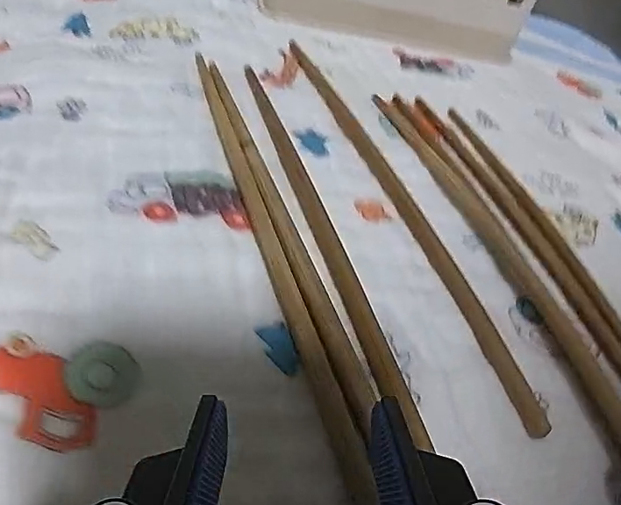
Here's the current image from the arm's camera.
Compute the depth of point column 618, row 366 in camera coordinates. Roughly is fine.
about 19 centimetres
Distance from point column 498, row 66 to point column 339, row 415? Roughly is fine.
about 31 centimetres
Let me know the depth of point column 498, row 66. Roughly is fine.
about 36 centimetres
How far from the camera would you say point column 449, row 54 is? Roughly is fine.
about 35 centimetres
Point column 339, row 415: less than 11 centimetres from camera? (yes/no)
no
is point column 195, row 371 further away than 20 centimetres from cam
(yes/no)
no
